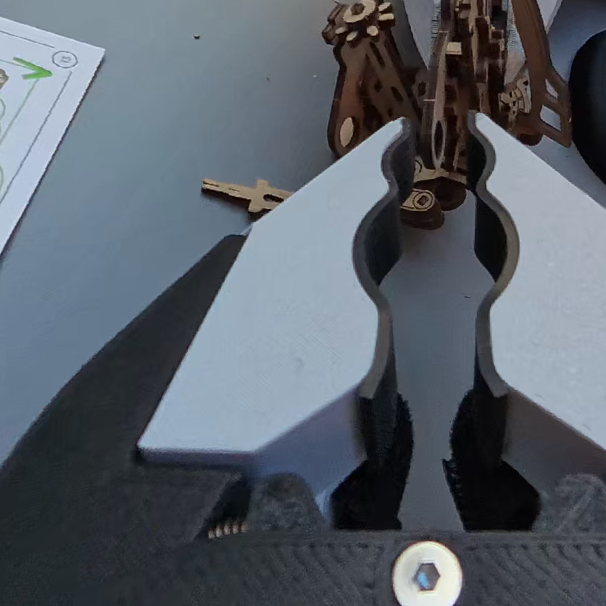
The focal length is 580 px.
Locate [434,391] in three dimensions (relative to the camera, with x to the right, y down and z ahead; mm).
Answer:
(41, 25, 177)

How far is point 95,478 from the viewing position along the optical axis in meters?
0.075

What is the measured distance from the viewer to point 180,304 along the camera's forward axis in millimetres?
91

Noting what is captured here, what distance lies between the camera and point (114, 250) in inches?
6.66

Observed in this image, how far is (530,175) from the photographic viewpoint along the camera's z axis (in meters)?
0.099

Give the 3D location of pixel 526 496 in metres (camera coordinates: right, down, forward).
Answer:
(0.065, 0.053, 0.171)

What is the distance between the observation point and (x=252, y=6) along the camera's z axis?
21.8cm

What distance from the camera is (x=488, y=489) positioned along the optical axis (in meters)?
0.169

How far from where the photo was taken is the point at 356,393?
7.5cm

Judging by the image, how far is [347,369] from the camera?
3.05 inches

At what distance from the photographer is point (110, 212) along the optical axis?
0.568ft

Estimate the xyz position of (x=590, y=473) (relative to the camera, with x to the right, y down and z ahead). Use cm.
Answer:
(3.2, 1.8, 6.3)
